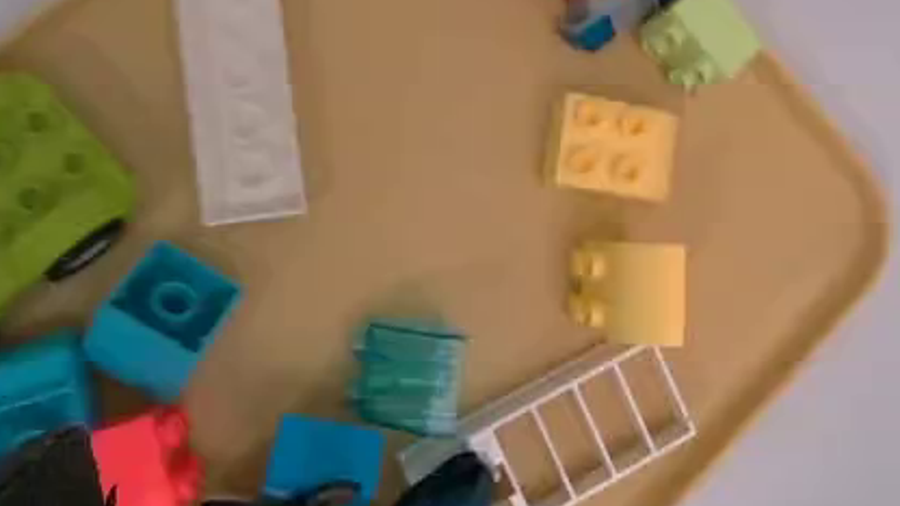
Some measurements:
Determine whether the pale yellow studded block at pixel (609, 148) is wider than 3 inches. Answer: No
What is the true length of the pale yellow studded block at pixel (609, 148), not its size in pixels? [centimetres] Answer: 4.6 centimetres
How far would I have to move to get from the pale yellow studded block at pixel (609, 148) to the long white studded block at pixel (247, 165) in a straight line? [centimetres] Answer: 12.1 centimetres
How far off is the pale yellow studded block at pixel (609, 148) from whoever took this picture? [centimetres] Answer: 29.4 centimetres
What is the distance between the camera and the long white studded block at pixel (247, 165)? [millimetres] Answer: 272 millimetres
